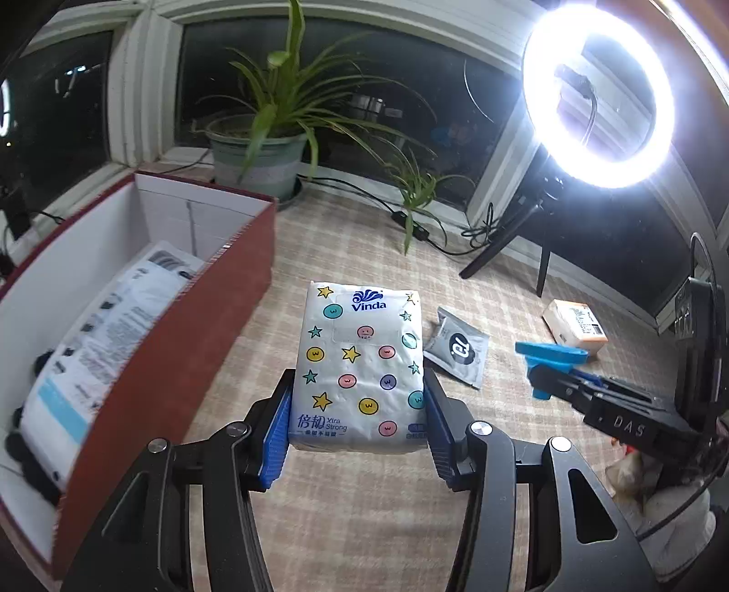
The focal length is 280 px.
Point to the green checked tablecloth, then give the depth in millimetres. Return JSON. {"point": null, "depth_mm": null}
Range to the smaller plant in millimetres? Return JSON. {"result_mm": 362}
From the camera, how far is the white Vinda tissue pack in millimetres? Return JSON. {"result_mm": 102}
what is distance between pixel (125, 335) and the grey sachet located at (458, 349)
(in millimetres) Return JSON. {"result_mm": 311}
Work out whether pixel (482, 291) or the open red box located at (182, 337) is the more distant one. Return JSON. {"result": "pixel (482, 291)"}
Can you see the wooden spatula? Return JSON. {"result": false}
